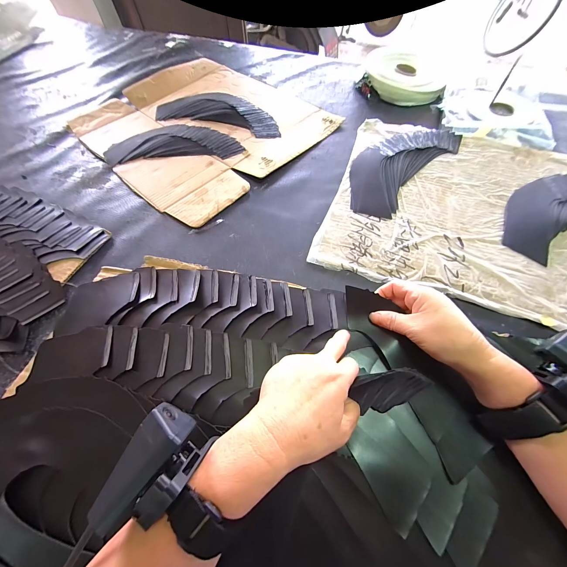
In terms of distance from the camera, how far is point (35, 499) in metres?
0.216

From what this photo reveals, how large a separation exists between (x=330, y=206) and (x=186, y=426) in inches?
13.78

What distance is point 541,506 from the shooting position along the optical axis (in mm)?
204

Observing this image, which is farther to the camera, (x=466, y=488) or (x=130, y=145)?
(x=130, y=145)

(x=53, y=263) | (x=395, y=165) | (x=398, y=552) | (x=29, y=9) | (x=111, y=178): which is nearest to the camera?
(x=398, y=552)

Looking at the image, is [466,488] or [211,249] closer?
[466,488]

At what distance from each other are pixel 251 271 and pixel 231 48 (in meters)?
0.753

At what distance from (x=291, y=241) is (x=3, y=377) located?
15.14 inches

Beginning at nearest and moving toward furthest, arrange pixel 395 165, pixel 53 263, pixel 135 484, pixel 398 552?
1. pixel 135 484
2. pixel 398 552
3. pixel 53 263
4. pixel 395 165

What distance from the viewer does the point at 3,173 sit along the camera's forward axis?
481 mm

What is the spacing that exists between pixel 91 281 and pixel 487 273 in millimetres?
543

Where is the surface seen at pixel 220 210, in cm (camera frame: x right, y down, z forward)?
(-10.2, -11.8, 40.6)

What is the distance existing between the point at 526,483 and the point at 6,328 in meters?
0.569

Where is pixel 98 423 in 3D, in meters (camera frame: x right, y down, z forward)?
(-0.180, 0.136, 0.244)

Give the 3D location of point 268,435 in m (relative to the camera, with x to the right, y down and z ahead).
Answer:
(-0.010, 0.105, 0.174)

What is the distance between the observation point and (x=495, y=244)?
36.1 cm

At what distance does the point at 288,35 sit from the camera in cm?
197.3

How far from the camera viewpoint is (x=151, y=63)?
27.46 inches

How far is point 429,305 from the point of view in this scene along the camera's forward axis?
241 millimetres

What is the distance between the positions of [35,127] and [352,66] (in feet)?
2.503

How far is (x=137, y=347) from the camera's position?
27.8 centimetres

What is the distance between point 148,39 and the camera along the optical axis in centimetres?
77.0

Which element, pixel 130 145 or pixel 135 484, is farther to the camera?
pixel 130 145
